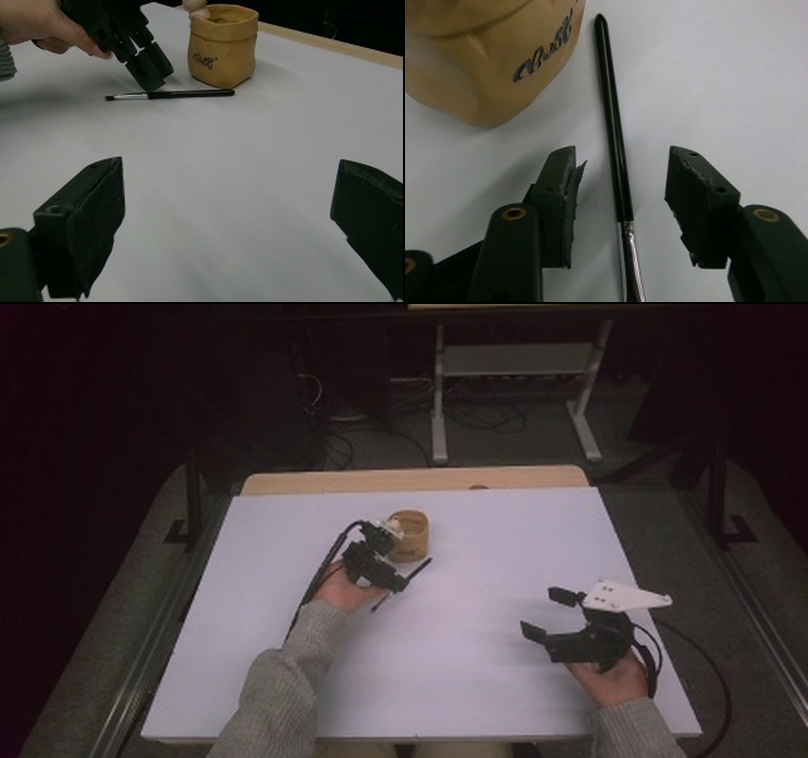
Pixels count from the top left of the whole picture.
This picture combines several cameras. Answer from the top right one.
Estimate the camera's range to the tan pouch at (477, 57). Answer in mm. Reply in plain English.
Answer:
The distance from the camera to the tan pouch at (477, 57) is 78 millimetres.
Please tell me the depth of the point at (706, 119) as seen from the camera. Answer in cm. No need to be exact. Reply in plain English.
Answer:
From where the picture was taken, the point at (706, 119) is about 14 centimetres away.
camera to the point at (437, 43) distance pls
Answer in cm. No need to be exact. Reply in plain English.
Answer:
The point at (437, 43) is at a depth of 7 centimetres.
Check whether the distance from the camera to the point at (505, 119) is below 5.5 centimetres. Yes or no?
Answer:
no
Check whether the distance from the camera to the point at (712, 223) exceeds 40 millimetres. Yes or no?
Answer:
yes
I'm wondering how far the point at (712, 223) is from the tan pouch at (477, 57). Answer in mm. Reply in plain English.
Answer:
The distance of the tan pouch at (477, 57) from the point at (712, 223) is about 80 millimetres.
